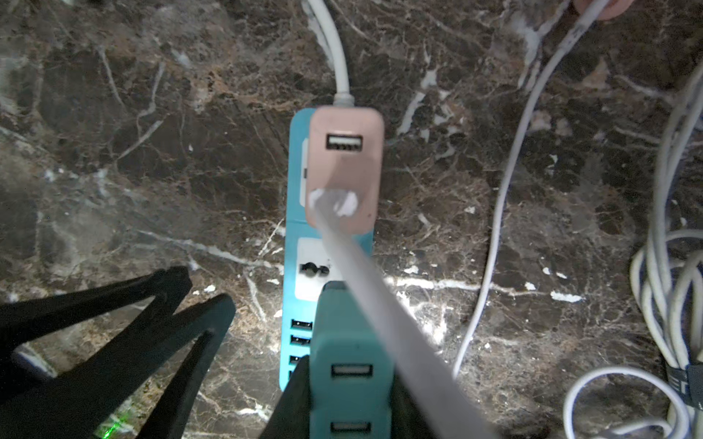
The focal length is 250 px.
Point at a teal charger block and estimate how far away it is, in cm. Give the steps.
Location: (350, 361)
Endpoints: (309, 360), (390, 360)
Size in the image = 390 - 309 = 81 px
Real size ≈ 2.4 cm
Distance = focal length * real size / size in the image = 250 * 2.4 / 81 = 7.4 cm
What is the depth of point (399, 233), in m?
0.16
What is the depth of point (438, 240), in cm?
15.9
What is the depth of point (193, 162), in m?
0.17
